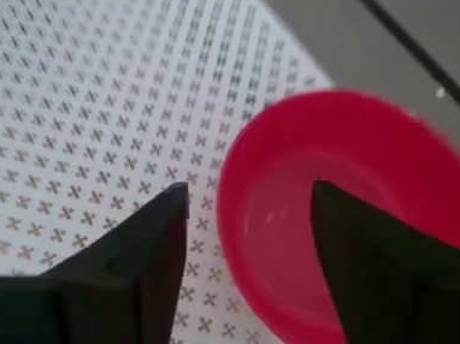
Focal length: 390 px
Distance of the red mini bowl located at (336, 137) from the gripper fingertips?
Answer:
Around 11.7 cm to the red mini bowl.
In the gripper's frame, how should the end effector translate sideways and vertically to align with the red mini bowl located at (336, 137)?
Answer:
Shift 5.8 cm right and 2.2 cm down.
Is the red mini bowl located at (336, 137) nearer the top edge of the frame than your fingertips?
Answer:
Yes.
